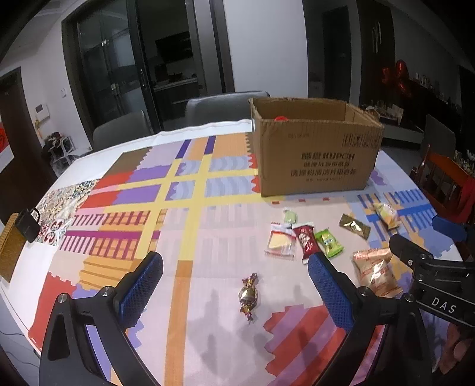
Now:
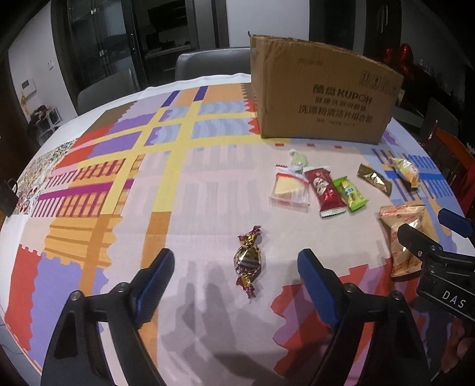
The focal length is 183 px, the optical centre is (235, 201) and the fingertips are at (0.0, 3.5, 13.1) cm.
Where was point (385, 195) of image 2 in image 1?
[363, 239]
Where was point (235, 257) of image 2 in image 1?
[239, 294]
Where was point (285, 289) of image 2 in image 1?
[274, 315]
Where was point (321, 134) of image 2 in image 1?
[311, 189]
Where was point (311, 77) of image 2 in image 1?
[300, 147]
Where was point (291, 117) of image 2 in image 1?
[285, 180]
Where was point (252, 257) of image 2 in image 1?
[251, 294]
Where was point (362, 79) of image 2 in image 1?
[344, 141]
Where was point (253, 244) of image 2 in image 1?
[252, 285]
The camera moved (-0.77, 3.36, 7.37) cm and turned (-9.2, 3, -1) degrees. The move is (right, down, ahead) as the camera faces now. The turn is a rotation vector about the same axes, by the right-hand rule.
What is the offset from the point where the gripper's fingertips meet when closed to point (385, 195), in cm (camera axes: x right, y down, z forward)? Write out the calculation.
Match in image 1: (363, 239)
Lens distortion: too large to triangulate
Estimated depth ~ 18.7 cm
Right of the camera ~ 20.5 cm
Down from the camera ~ -0.8 cm
From the fingertips = (right, down, depth) - fingertips = (20.5, -0.8, 18.7) - (0.0, 3.5, 13.1) = (20.5, -4.3, 5.6) cm
Would the fingertips close on that exact spot? no
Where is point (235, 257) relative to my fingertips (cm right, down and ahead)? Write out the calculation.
Match in image 1: (239, 294)
Lens distortion: small
With the camera's turn undone = (239, 294) rotated by (9.2, -3, 1) degrees = (228, 260)
Parallax in x = 228 - 235 = -7 px, too small to triangulate
Estimated depth ~ 14.5 cm
Right of the camera ~ 0.0 cm
Down from the camera ~ 4.6 cm
From the fingertips = (right, down, depth) - fingertips = (0.0, 4.6, 14.5) - (0.0, 3.5, 13.1) = (0.0, 1.1, 1.4) cm
Would the fingertips close on that exact spot? maybe
